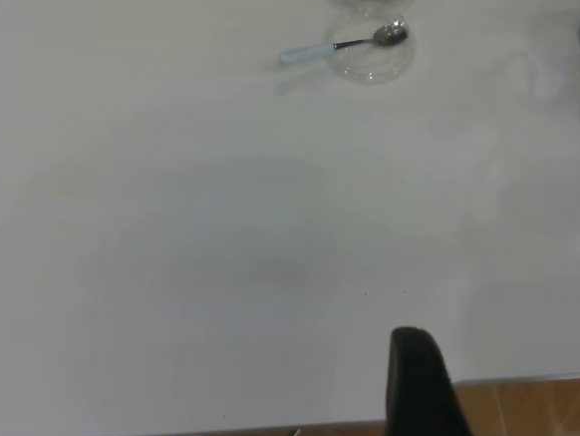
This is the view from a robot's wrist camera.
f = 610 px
What is the depth value of the spot at <541, 376>? Answer in a sentence. Answer: It's 45.2 centimetres away.
What's the range from the camera to the spot at <474, 304>? Answer in a sentence. Answer: That's 47.8 centimetres.
Tell which is farther away: the spot at <292, 362> or the spot at <346, 56>. Answer in a sentence. Answer: The more distant is the spot at <346, 56>.
What depth does the camera see the spot at <400, 370> at? Tell me briefly. Answer: 10.6 centimetres, roughly.
When you look at this photo, can you tell me which of the two, the spot at <41, 381> or the spot at <422, 138>, is positioned farther away from the camera that took it? Answer in a sentence. Answer: It would be the spot at <422, 138>.
Give me the direct distance from the spot at <422, 138> to the spot at <474, 304>. Tell me briefly. Answer: About 15.9 centimetres.
